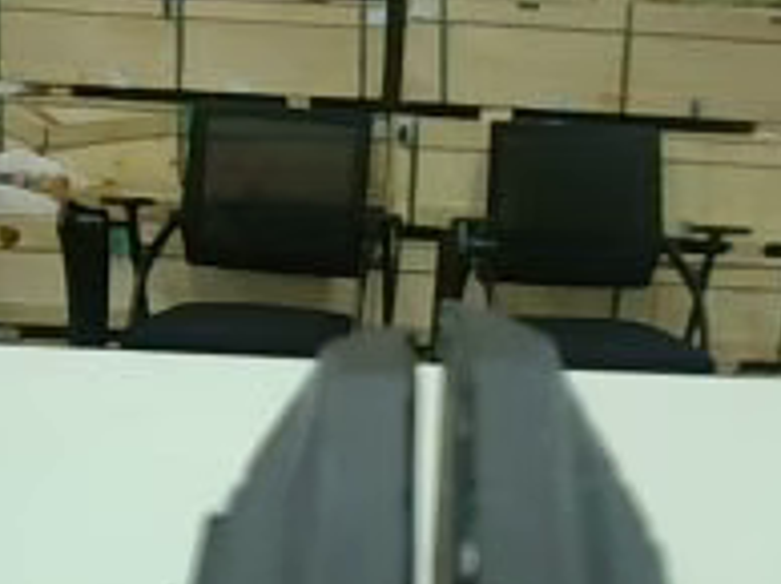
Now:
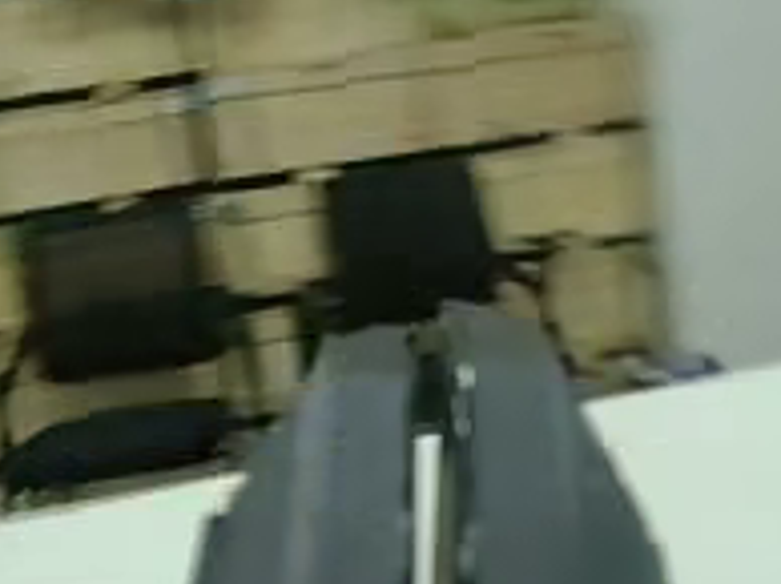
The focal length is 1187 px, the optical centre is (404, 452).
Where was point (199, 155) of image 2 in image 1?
[387, 71]
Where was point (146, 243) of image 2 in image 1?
[316, 148]
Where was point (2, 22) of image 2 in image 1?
out of view
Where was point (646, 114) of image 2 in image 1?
out of view
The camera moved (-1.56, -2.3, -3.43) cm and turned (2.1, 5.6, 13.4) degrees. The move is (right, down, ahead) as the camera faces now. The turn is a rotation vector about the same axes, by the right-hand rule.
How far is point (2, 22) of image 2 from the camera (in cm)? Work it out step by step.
Same point in image 1: out of view, so can't triangulate
Depth by eye ≈ 299.9 cm
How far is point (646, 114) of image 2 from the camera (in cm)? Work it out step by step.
Same point in image 1: out of view, so can't triangulate
Depth by eye ≈ 300.3 cm
